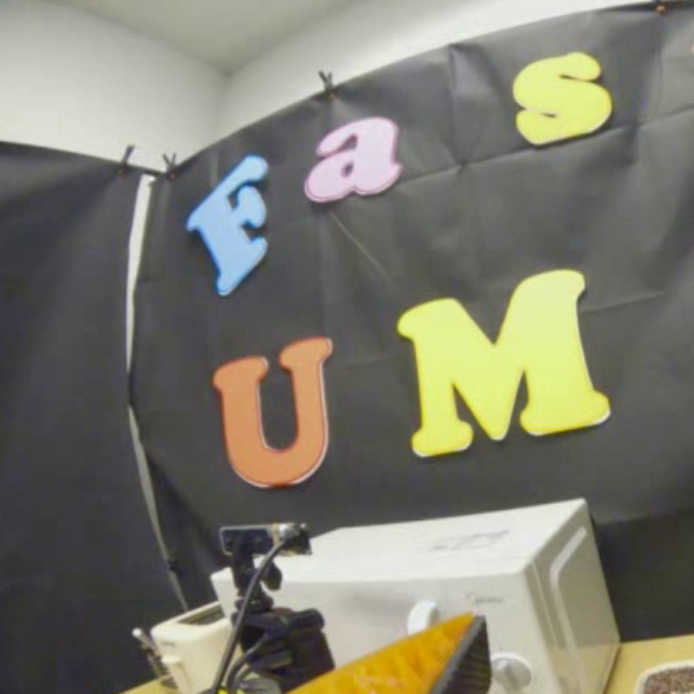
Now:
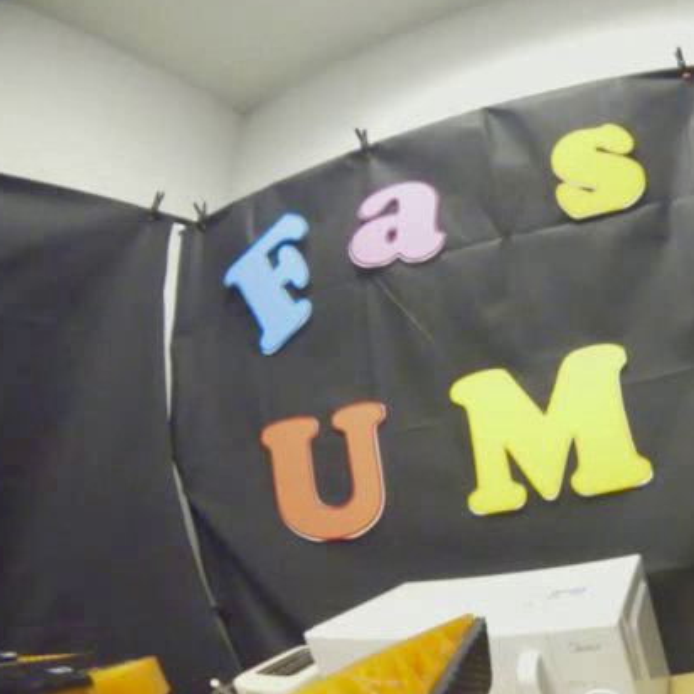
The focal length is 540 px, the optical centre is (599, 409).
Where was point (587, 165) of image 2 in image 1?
[549, 92]
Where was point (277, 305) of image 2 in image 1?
[234, 246]
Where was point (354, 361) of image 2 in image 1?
[304, 296]
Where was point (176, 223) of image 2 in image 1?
[145, 174]
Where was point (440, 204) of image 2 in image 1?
[398, 137]
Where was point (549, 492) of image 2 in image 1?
[497, 431]
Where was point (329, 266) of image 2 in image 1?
[286, 204]
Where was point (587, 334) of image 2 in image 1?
[543, 261]
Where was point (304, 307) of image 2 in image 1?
[259, 246]
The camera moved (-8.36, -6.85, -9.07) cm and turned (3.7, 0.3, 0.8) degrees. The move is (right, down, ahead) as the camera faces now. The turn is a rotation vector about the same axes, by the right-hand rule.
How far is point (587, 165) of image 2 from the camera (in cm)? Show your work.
Same point in image 1: (549, 92)
Lens distortion: too large to triangulate
Depth by eye ≈ 104.0 cm
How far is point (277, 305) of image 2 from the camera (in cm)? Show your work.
Same point in image 1: (234, 246)
Lens distortion: too large to triangulate
Depth by eye ≈ 107.0 cm
